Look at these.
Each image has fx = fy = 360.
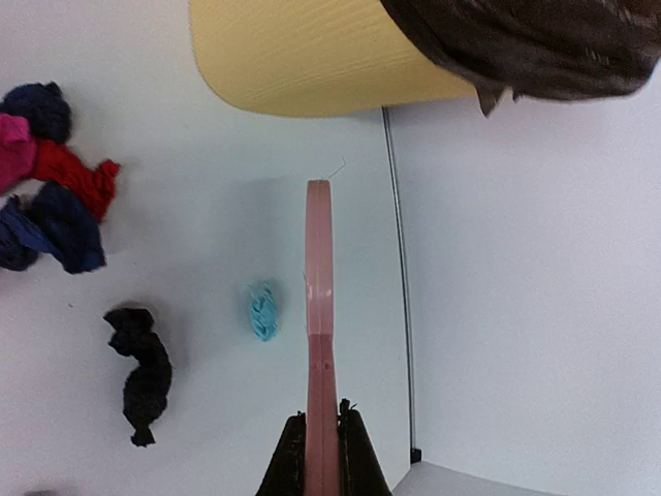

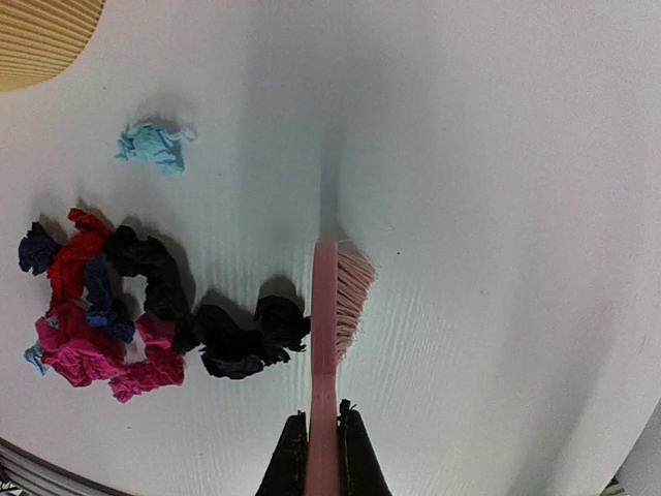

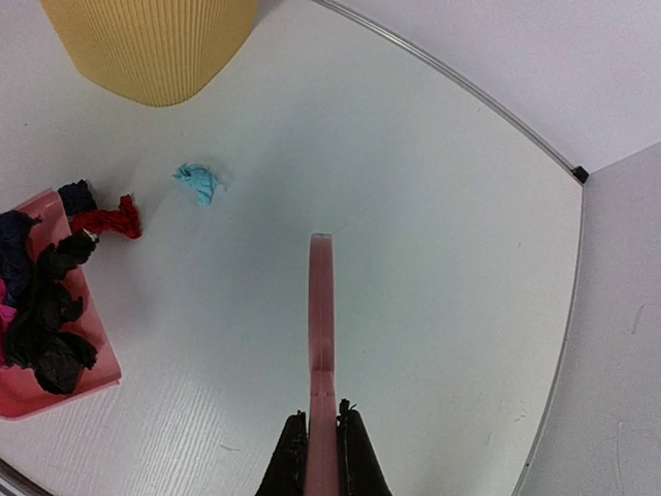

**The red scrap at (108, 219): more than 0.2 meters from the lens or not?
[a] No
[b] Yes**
[b] Yes

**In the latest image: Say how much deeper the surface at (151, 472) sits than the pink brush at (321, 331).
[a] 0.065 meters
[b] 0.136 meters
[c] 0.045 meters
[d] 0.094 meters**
[b] 0.136 meters

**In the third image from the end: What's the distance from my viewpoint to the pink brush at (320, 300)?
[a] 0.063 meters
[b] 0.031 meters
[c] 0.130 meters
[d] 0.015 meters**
[c] 0.130 meters

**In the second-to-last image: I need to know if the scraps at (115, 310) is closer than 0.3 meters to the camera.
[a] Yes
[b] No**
[a] Yes

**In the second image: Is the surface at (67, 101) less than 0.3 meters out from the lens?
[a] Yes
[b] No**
[a] Yes

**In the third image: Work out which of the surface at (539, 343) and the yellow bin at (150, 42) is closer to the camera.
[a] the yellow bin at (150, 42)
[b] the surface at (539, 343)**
[a] the yellow bin at (150, 42)

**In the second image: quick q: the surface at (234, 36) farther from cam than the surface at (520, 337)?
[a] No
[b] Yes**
[a] No

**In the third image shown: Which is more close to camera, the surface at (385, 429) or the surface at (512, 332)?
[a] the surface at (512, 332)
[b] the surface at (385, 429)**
[b] the surface at (385, 429)

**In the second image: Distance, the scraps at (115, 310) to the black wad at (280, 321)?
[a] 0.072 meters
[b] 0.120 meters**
[b] 0.120 meters

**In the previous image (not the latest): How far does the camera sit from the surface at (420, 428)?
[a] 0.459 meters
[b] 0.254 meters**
[b] 0.254 meters

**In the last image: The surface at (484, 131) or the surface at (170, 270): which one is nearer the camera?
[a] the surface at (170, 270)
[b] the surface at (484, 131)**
[a] the surface at (170, 270)

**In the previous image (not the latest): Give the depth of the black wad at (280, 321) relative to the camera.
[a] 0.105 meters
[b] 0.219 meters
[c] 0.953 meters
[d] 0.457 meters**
[b] 0.219 meters

